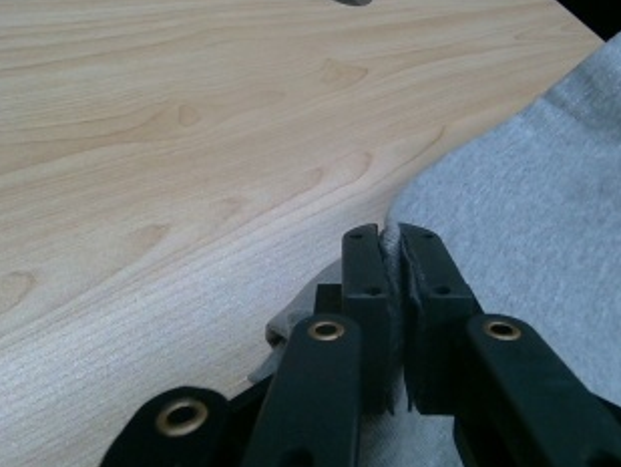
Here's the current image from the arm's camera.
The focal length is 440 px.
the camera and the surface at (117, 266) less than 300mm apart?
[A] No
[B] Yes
B
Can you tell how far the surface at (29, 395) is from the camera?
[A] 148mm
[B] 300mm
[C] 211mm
A
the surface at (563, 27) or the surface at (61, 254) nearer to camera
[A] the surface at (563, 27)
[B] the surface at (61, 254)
B
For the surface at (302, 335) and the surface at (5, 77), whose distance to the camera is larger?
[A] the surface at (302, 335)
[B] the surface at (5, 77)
B
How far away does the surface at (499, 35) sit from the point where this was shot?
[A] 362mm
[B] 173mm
A
